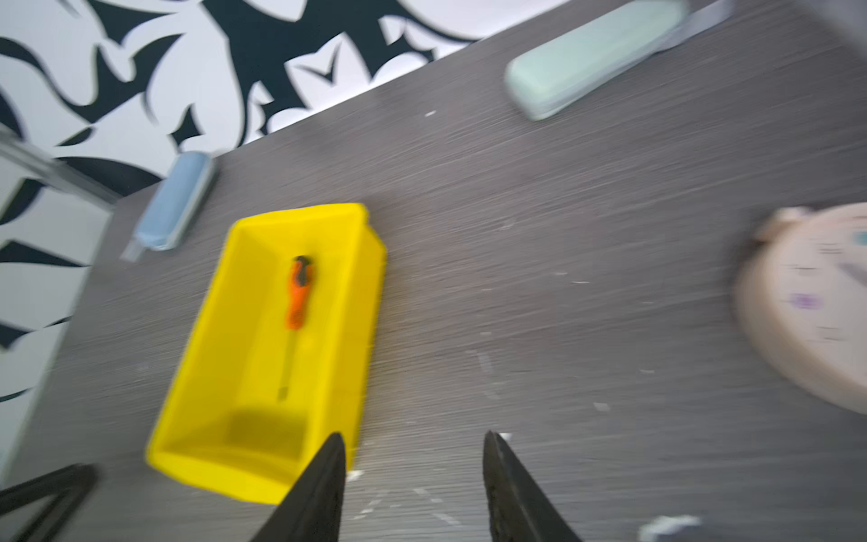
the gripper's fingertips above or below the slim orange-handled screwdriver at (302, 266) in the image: below
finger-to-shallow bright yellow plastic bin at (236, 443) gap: 12.7 inches
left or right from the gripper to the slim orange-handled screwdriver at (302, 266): left
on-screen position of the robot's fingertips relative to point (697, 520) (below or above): above
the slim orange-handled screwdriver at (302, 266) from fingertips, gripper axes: 5.2 inches left, 2.6 inches down, 9.9 inches forward
